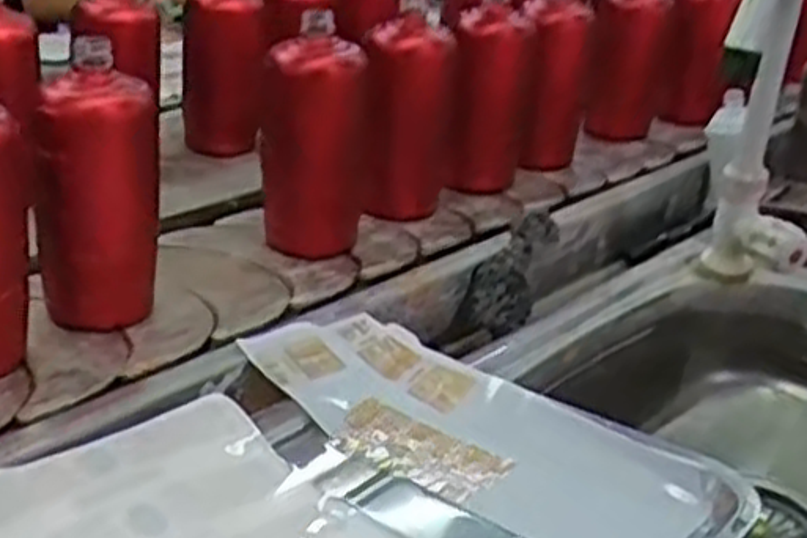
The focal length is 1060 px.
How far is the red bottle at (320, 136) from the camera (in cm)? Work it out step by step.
Edges: (317, 11), (306, 259)
Physical size ≈ 21.2 cm
Size in pixels = sqrt((317 - 306)^2 + (259 - 11)^2) = 248 px
Distance from the camera = focal length * physical size / size in pixels = 1060 * 21.2 / 248 = 90.6 cm
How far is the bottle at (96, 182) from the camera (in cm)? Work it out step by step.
Edges: (96, 34), (96, 332)
Physical size ≈ 20.4 cm
Size in pixels = 332 - 34 = 298 px
Distance from the camera = focal length * physical size / size in pixels = 1060 * 20.4 / 298 = 72.6 cm
